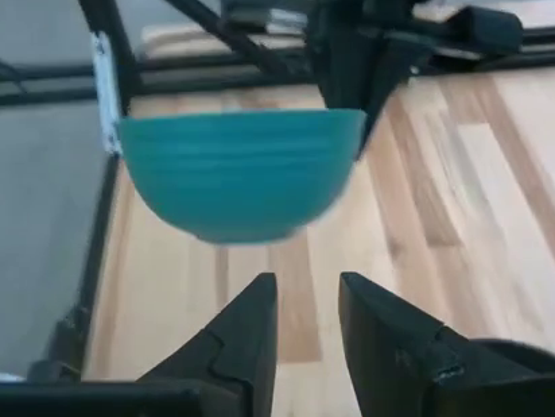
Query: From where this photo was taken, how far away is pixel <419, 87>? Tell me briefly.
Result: Pixel <419, 87> has a depth from the camera of 64.1 cm.
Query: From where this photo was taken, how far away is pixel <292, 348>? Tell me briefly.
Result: Pixel <292, 348> has a depth from the camera of 42.5 cm.
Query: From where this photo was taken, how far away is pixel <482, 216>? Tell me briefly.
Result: Pixel <482, 216> has a depth from the camera of 51.0 cm.
